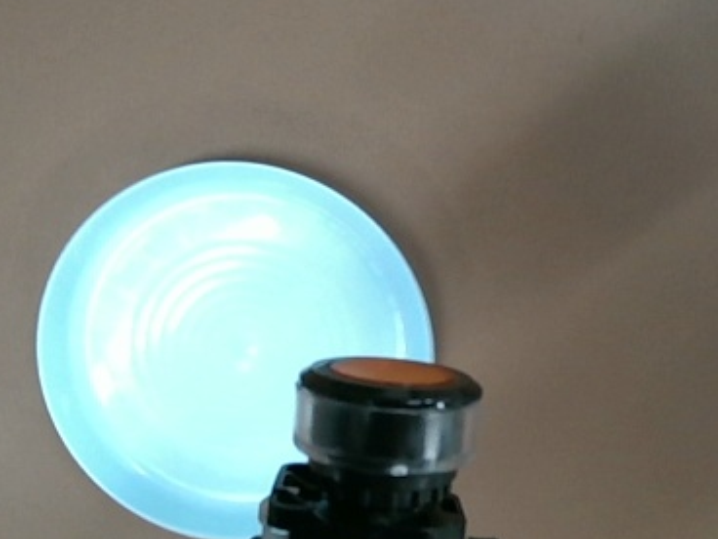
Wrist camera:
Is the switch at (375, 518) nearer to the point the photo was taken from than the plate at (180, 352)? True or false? true
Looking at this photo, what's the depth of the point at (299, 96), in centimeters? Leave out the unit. 36.3
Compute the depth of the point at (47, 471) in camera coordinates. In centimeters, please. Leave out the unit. 39.0
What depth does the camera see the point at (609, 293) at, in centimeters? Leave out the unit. 37.2
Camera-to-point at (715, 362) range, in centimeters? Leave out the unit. 37.6
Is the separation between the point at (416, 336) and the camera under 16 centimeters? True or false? false
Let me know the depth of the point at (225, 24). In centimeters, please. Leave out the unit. 35.9
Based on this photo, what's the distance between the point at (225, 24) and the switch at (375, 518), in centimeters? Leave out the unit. 28.1
